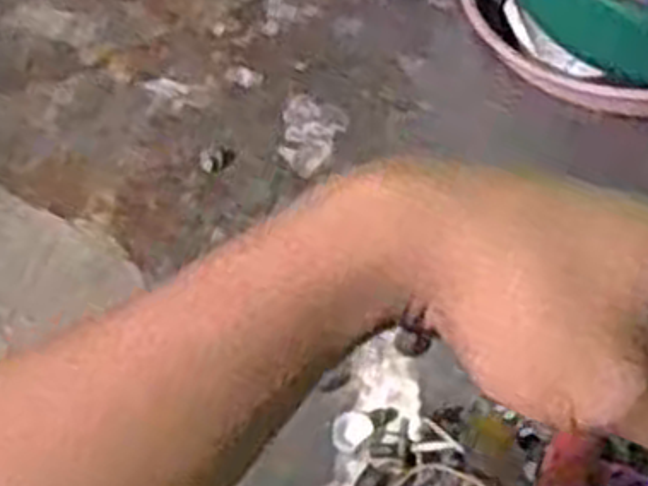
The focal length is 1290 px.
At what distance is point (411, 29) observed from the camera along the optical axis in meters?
1.204

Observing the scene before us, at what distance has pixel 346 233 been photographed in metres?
0.315

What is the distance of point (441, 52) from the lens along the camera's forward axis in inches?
46.98

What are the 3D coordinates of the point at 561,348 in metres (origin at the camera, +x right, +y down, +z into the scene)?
(0.059, 0.026, 0.318)

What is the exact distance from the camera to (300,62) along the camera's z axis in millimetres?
1209

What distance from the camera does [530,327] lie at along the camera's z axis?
318mm

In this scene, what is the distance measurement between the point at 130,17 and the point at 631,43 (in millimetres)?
476

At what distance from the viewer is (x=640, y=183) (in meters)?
1.134

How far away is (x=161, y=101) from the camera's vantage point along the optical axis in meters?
1.179

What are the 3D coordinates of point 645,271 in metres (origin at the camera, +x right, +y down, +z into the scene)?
(0.080, 0.007, 0.315)

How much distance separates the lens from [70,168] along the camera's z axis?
113.5 centimetres

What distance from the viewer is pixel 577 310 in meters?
0.316

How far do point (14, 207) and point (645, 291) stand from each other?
0.853 m

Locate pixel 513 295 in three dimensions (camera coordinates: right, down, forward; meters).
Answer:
(0.047, 0.013, 0.317)

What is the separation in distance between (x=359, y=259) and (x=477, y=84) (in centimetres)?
88.1
